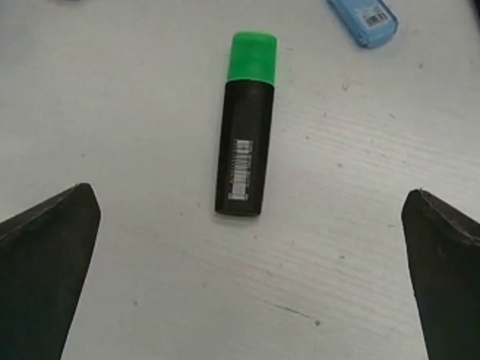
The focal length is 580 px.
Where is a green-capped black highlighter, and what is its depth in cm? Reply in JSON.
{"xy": [246, 125], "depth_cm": 30.5}
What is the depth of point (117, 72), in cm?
33.4
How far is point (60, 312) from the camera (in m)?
0.128
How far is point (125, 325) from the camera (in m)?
0.279
